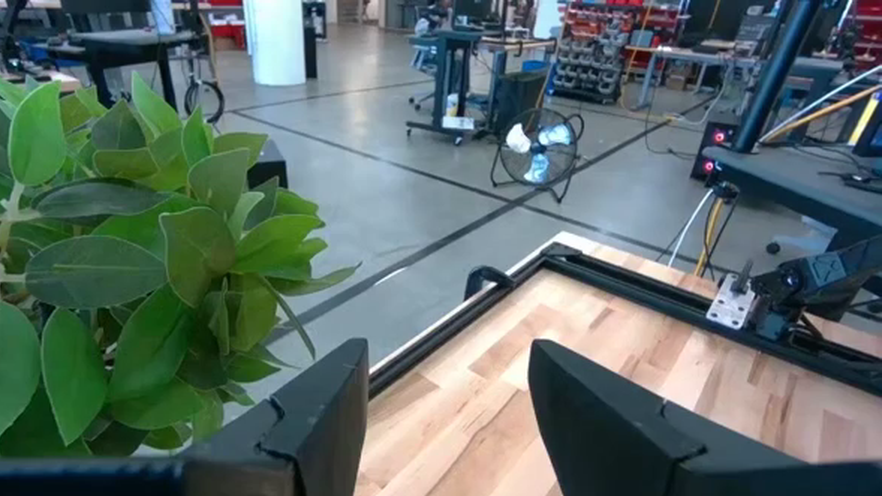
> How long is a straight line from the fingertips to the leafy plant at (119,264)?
roughly 10.2 cm
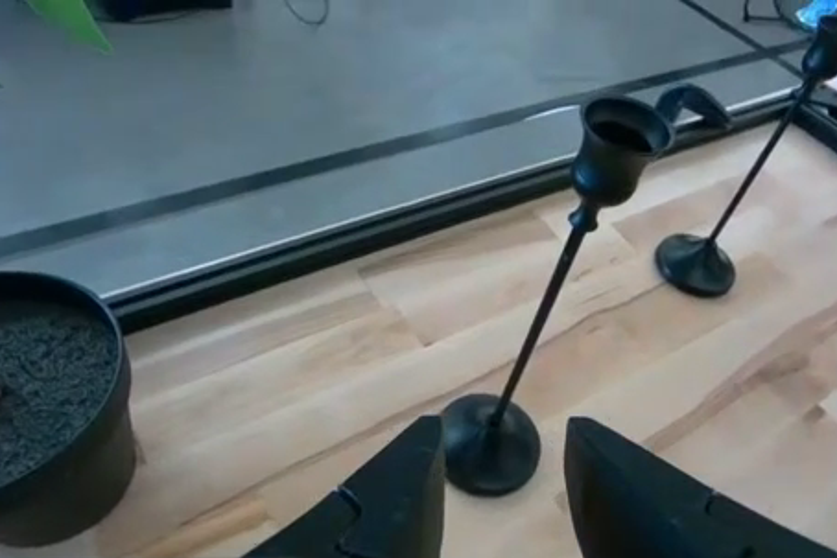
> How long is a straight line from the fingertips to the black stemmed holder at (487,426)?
roughly 25.6 cm
